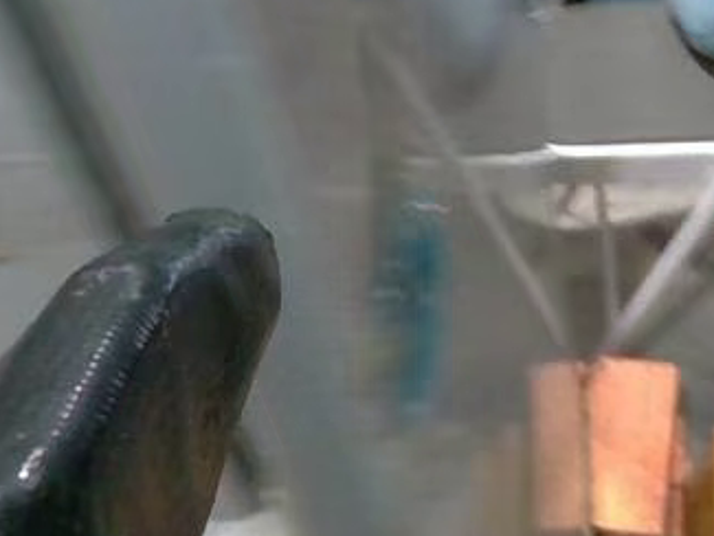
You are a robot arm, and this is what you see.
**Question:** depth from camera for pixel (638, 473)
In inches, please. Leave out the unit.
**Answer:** 32

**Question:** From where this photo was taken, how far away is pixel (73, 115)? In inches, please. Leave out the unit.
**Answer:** 8

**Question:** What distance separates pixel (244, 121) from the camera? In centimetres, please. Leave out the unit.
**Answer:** 21

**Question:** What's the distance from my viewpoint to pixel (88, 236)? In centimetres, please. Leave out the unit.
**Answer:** 23

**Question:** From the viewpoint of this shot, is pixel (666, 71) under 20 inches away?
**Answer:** no

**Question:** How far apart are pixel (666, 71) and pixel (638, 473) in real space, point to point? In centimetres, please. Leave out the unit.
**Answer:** 44

